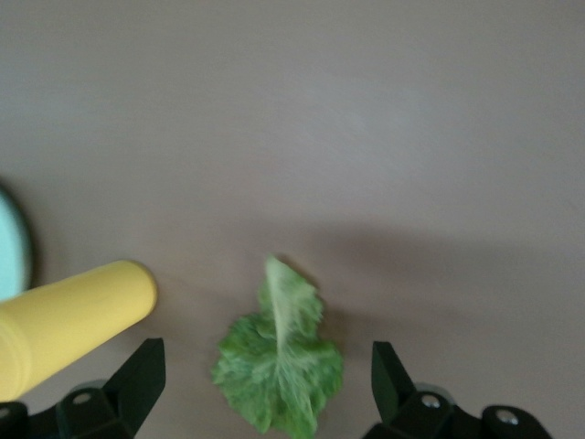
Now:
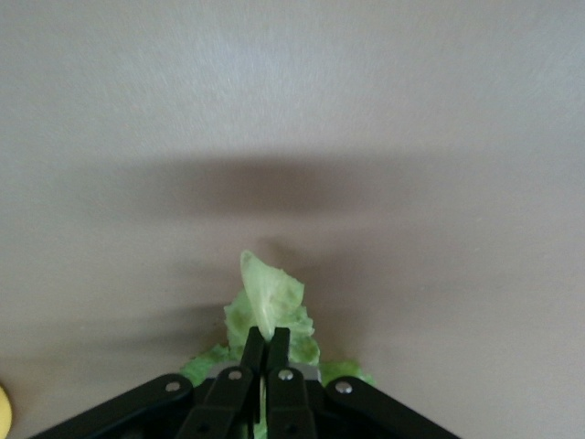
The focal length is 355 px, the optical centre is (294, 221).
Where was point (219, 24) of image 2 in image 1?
[309, 124]
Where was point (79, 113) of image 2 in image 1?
[231, 155]
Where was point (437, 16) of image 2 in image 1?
[431, 137]
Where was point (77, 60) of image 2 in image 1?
[238, 130]
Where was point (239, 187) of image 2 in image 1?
[300, 208]
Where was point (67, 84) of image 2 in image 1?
[230, 140]
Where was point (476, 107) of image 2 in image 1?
[449, 192]
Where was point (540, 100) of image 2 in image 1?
[494, 196]
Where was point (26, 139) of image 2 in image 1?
[204, 162]
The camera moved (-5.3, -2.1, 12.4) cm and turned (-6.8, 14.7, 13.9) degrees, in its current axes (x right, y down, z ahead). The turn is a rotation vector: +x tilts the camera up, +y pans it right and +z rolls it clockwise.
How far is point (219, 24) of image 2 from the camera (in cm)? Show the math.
In image 1: (309, 124)
Lens distortion: small
Corrected for the turn = (309, 124) rotated by (6.8, -14.7, -13.9) degrees = (185, 84)
Shift in y = 84 − 24 = 60 px
Pixels from centre = 84 − 221 = -137 px
Depth = (focal length × move down − pixels from centre × move ahead) ÷ shift = (355 × (-2.1) − (-137) × 12.4) ÷ 60 = (-745.5 − (-1698.8)) ÷ 60 = 953.3 ÷ 60 = 15.9 cm
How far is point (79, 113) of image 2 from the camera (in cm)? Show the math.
In image 1: (231, 155)
Lens distortion: small
Corrected for the turn = (231, 155) rotated by (6.8, -14.7, -13.9) degrees = (106, 134)
Shift in x = 106 − 79 = 27 px
Pixels from centre = 106 − 294 = -188 px
Depth = (focal length × move right − pixels from centre × move ahead) ÷ shift = (355 × (-5.3) − (-188) × 12.4) ÷ 27 = (-1881.5 − (-2331.2)) ÷ 27 = 449.7 ÷ 27 = 16.7 cm
